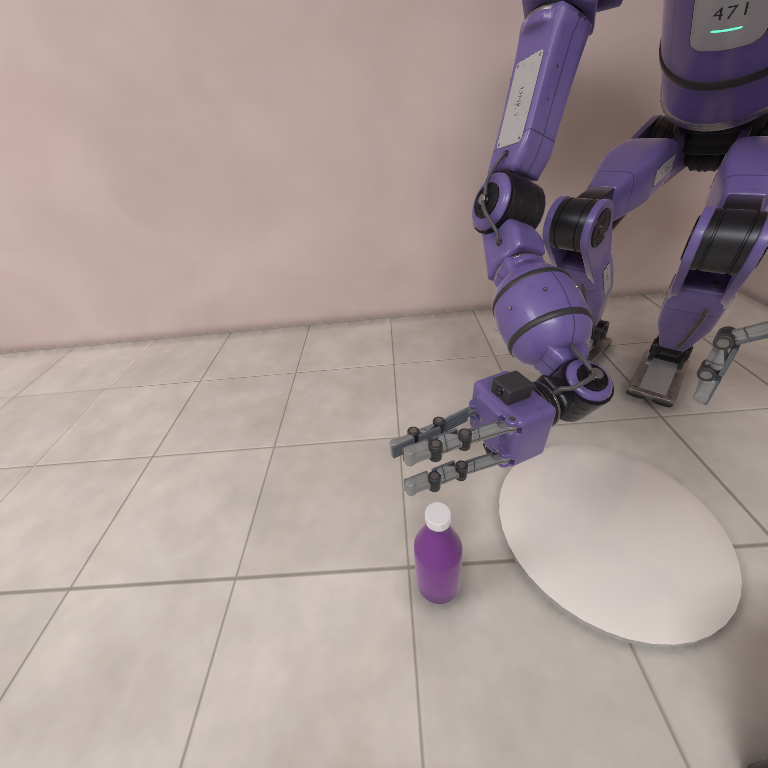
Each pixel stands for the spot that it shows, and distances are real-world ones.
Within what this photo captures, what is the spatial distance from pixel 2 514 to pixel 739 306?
207.6 cm

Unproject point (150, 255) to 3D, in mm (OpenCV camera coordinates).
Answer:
(-756, -416, 1163)

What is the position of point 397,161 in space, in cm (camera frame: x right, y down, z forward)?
(3.8, -62.9, 101.6)

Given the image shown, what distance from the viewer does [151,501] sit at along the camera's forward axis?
767 mm

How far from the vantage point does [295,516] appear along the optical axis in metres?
0.706

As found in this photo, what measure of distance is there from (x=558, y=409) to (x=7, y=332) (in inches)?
72.55

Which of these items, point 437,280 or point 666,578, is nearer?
point 666,578

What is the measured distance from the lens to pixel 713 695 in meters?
0.452

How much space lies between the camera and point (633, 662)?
0.484m

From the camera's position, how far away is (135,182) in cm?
103.6

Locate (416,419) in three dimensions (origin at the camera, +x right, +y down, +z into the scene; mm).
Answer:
(80, 88, 888)

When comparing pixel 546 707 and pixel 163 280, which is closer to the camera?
pixel 546 707

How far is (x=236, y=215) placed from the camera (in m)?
1.095

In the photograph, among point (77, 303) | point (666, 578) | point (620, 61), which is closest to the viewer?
point (666, 578)

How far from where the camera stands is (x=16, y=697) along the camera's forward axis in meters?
0.517

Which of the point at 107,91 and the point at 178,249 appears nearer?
the point at 107,91

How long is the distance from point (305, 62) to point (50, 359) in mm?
1307

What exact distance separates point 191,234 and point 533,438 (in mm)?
1178

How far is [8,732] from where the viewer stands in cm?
48.7

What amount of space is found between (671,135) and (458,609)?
41.59 inches

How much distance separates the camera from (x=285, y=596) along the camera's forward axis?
0.591 metres

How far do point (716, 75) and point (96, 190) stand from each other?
1448mm

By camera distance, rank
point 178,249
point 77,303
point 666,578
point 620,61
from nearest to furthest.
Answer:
point 666,578 → point 620,61 → point 178,249 → point 77,303
